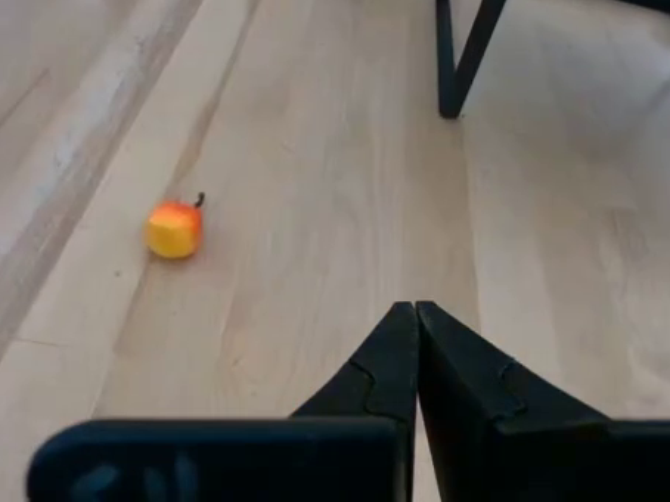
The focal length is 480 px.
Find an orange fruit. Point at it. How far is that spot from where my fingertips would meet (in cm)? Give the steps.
Where the fingertips would meet: at (411, 321), depth ≈ 10.9 cm
Orange fruit: at (174, 229), depth ≈ 25.2 cm
Forward = object depth - fingertip depth = 25.2 - 10.9 = 14.3 cm
Right of the fingertips ≈ -11.1 cm
Down from the fingertips ≈ -2.4 cm
Straight-line distance = √(forward² + right² + down²) = √(14.3² + (-11.1)² + (-2.4)²) = 18.3 cm
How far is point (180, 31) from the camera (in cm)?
38.9
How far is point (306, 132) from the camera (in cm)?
34.9
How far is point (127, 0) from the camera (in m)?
0.400
